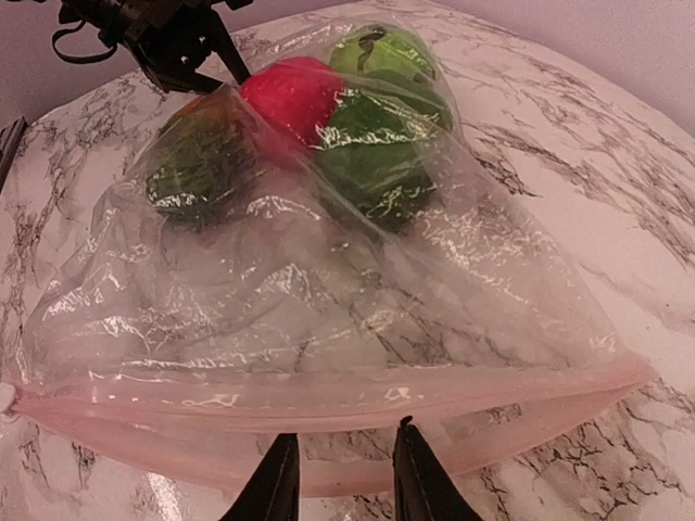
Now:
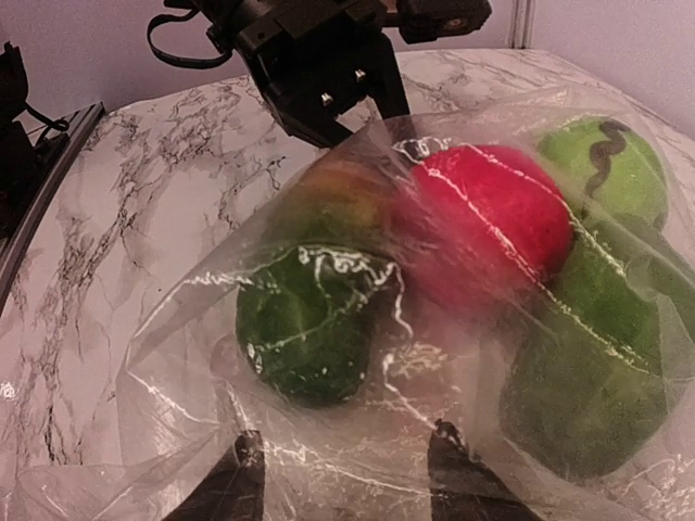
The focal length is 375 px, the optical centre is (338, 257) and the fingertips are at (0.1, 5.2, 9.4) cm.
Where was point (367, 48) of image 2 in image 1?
[203, 21]
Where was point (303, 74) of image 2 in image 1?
[167, 47]
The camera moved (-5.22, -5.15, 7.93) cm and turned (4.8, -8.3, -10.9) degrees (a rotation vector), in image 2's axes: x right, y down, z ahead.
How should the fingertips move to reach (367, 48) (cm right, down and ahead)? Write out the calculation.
In image 1: (203, 21)
Lens distortion: too large to triangulate
Depth by eye ≈ 16.7 cm
Right of the camera ≈ 1.4 cm
Down from the camera ≈ -10.4 cm
From the fingertips = (right, down, depth) − fingertips = (1.4, -10.4, 16.7) − (0.1, 5.2, 9.4) = (1.3, -15.6, 7.3) cm
If I closed now, would that point be between the fingertips? no
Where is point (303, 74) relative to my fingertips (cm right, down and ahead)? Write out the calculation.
In image 1: (167, 47)
Lens distortion: too large to triangulate
Depth by eye ≈ 16.6 cm
Right of the camera ≈ -1.7 cm
Down from the camera ≈ -8.8 cm
From the fingertips = (right, down, depth) − fingertips = (-1.7, -8.8, 16.6) − (0.1, 5.2, 9.4) = (-1.8, -14.0, 7.2) cm
If I closed now, would that point be between the fingertips? no
